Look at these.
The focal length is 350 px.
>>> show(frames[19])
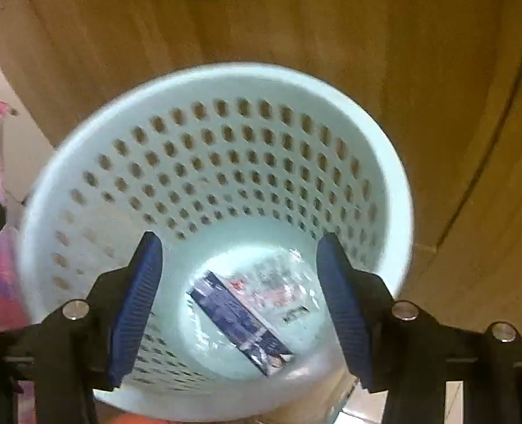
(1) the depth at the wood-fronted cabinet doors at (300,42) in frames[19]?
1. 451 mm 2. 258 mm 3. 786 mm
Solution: 2
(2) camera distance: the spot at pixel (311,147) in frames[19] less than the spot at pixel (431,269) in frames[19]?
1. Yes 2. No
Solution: 1
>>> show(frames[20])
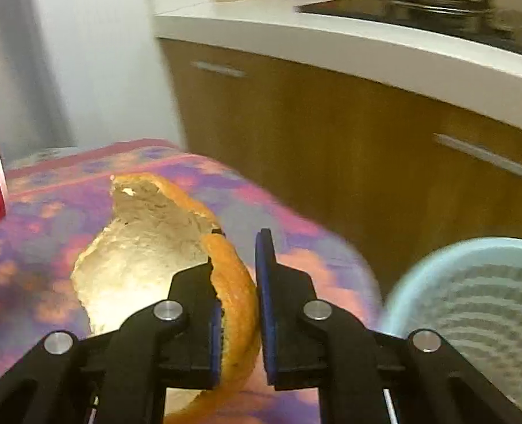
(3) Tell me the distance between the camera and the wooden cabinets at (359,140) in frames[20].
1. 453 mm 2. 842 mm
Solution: 1
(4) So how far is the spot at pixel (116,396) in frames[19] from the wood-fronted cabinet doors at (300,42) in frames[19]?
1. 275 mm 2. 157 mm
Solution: 1
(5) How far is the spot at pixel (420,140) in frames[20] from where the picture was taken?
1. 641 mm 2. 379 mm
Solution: 2
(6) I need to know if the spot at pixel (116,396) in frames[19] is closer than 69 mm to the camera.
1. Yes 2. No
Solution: 2
